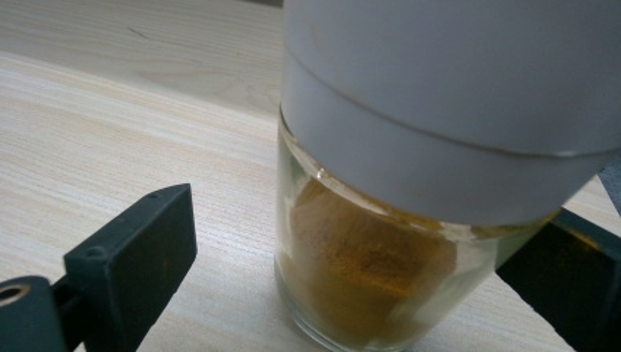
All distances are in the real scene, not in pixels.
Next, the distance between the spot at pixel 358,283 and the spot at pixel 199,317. 73 mm
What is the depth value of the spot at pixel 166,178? 169 mm
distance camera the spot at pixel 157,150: 182 mm
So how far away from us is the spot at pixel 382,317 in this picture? 93 mm
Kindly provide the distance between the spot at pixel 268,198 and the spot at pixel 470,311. 107 mm
